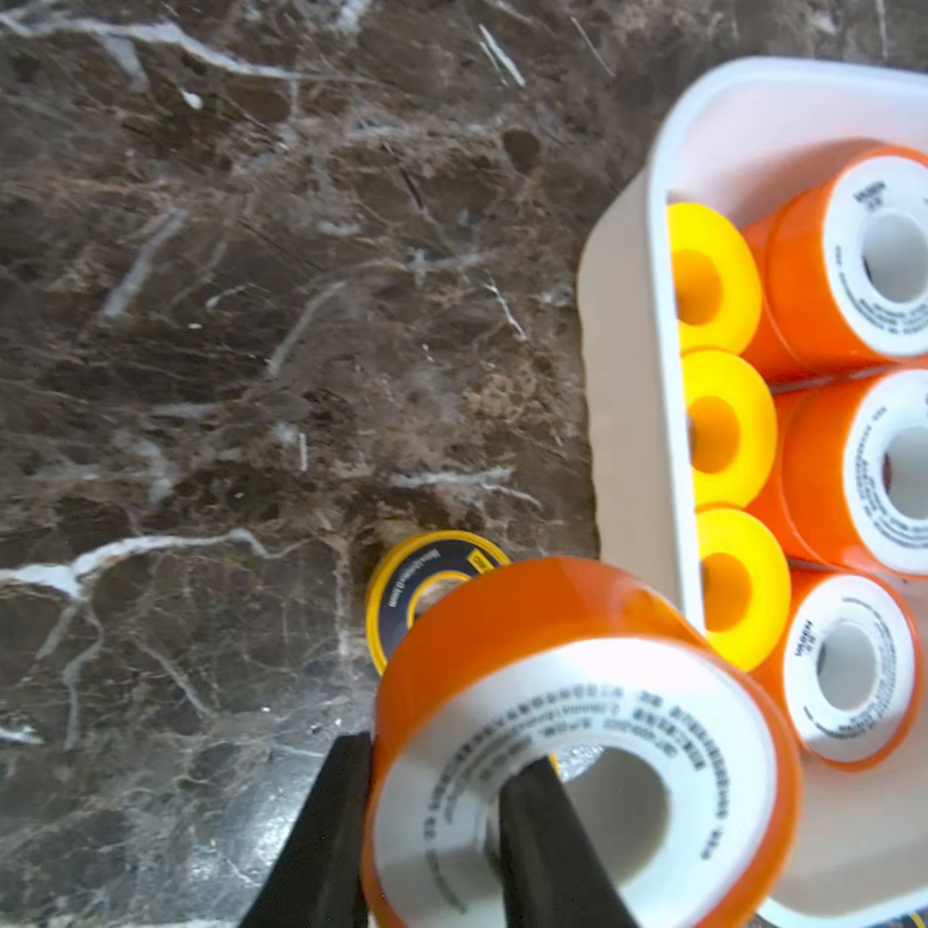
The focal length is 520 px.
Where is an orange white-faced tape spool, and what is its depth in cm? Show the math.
Position in the image: (596, 668)
Edge pixels: (374, 743), (794, 743)
Apparent size = 794 − 374 = 420 px
Physical size ≈ 6.6 cm
Distance from the camera = focal length × physical size ÷ apparent size = 520 × 6.6 ÷ 420 = 8.2 cm
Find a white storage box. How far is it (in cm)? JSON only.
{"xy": [916, 829], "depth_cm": 17.7}
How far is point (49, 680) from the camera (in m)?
0.163
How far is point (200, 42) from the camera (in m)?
0.179
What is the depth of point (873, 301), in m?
0.181
